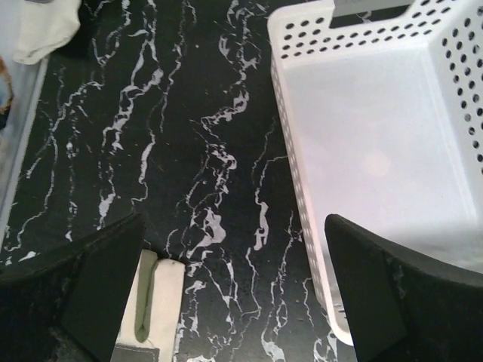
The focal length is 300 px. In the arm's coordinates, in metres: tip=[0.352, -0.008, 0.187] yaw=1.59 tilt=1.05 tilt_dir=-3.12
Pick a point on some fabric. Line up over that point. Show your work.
Fabric: at (50, 23)
Spot straight below the gripper: (235, 229)
Gap right in the image ≈ -0.230 m
Gap up in the image ≈ 0.251 m
Image right, in the arm's axes = (cos(yaw), sin(yaw)) = (cos(1.59), sin(1.59)) = (-0.019, 1.000)
Image up, in the arm's axes = (-sin(yaw), cos(yaw)) = (-1.000, -0.019)
Move = gap right · image right + gap up · image up = -0.230 · (-0.019, 1.000) + 0.251 · (-1.000, -0.019) = (-0.247, -0.235) m
Target = tip + move = (0.352, -0.008) + (-0.247, -0.235) = (0.105, -0.243) m
Length of the move = √((-0.247)² + (-0.235)²) = 0.341 m
Lined up already (within 0.02 m)? 0.341 ≥ 0.02, so no
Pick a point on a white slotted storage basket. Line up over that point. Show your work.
White slotted storage basket: at (379, 102)
Spot straight below the gripper: (235, 229)
Gap right in the image ≈ 0.164 m
Gap up in the image ≈ 0.145 m
Image right, in the arm's axes = (cos(yaw), sin(yaw)) = (cos(1.59), sin(1.59)) = (-0.019, 1.000)
Image up, in the arm's axes = (-sin(yaw), cos(yaw)) = (-1.000, -0.019)
Move = gap right · image right + gap up · image up = 0.164 · (-0.019, 1.000) + 0.145 · (-1.000, -0.019) = (-0.148, 0.161) m
Target = tip + move = (0.352, -0.008) + (-0.148, 0.161) = (0.204, 0.153) m
Length of the move = √((-0.148)² + 0.161²) = 0.219 m
Lined up already (within 0.02 m)? 0.219 ≥ 0.02, so no
